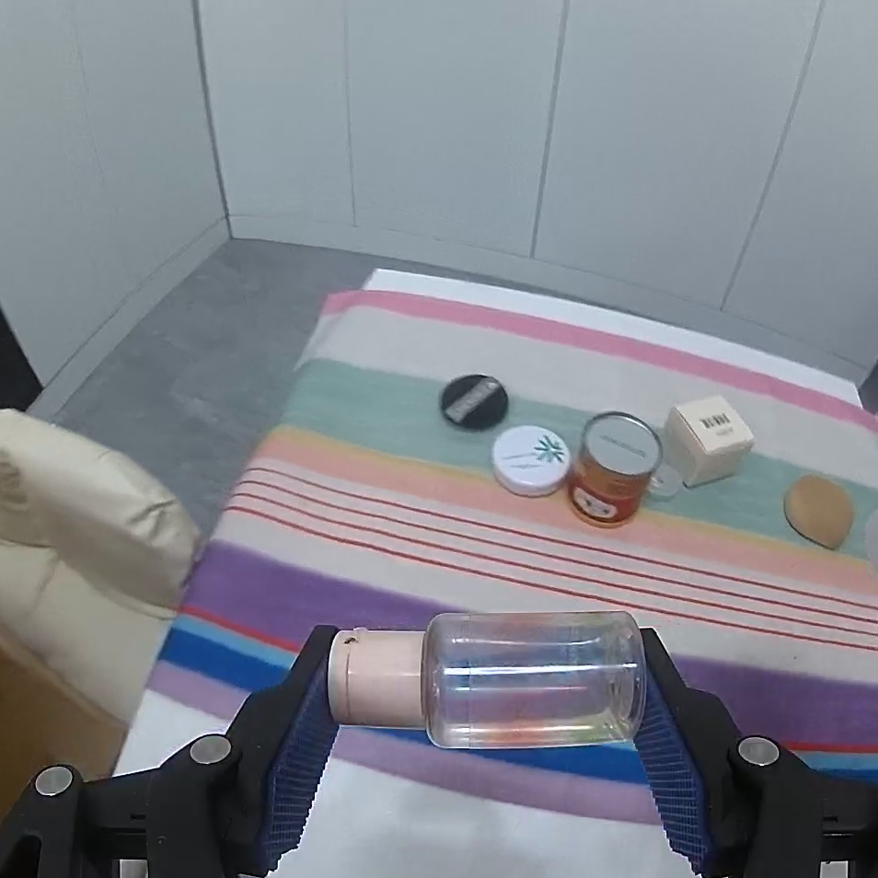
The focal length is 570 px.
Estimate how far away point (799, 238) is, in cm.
99.5
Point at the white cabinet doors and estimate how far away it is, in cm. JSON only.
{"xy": [448, 78], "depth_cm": 95.6}
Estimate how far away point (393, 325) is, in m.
0.51
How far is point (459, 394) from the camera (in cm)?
44.3
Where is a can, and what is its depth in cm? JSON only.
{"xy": [616, 471], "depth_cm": 34.8}
